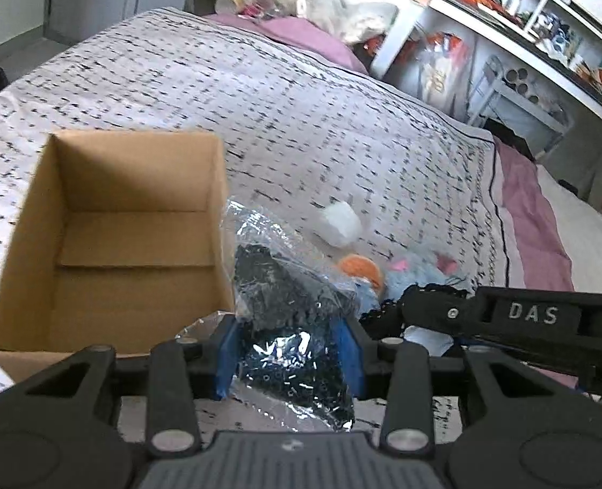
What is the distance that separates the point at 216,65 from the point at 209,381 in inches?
23.37

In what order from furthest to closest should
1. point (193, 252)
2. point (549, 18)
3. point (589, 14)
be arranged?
1. point (549, 18)
2. point (589, 14)
3. point (193, 252)

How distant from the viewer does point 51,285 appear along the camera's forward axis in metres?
0.28

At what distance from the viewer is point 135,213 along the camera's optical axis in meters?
0.35

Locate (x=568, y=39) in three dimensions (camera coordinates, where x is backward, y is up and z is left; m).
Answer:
(-0.847, 0.578, -0.777)

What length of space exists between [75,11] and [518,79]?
5.265ft

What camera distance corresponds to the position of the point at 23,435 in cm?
5.2

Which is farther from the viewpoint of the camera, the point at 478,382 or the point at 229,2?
the point at 229,2

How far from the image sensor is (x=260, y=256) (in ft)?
0.49

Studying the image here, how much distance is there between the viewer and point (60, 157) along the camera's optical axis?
0.29 m

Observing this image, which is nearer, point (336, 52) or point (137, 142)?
point (137, 142)

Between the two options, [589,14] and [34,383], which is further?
[589,14]

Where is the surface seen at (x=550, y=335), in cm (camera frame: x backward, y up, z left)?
(-10.5, -2.9, -7.7)

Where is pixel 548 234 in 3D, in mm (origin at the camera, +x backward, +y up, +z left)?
(-540, 11, -386)

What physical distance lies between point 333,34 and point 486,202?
539 mm

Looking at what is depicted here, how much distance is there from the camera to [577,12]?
2.227 ft

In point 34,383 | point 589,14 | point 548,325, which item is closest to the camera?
point 34,383

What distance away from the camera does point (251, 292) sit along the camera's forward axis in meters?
0.14

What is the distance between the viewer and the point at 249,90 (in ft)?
1.85

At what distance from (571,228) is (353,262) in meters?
0.55

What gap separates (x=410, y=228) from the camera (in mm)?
458

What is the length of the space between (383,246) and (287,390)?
0.990 feet

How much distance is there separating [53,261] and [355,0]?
1.10 meters
